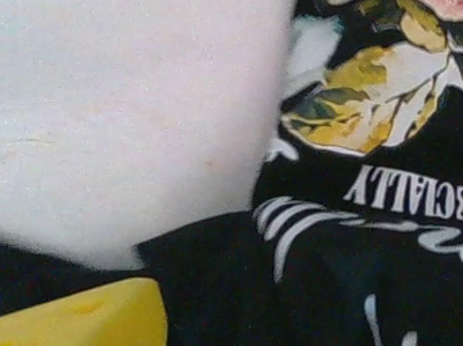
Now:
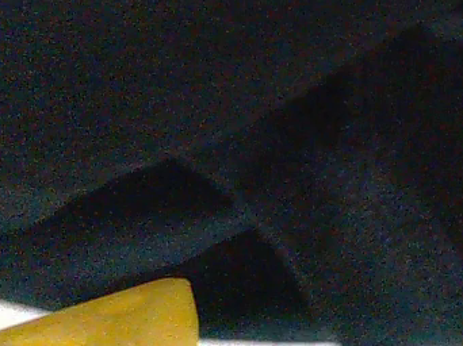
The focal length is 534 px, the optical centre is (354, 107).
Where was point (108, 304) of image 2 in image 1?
on the gripper
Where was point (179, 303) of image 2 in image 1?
on the gripper
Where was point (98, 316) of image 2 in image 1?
on the gripper
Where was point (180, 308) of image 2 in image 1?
on the gripper
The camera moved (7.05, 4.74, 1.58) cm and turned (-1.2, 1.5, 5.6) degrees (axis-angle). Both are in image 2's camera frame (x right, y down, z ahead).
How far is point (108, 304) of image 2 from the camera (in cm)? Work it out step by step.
In image 1: it moves with the camera, so can't triangulate
Depth by eye ≈ 8.0 cm
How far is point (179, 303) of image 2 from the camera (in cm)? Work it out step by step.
In image 1: it moves with the camera, so can't triangulate
Depth by eye ≈ 8.6 cm
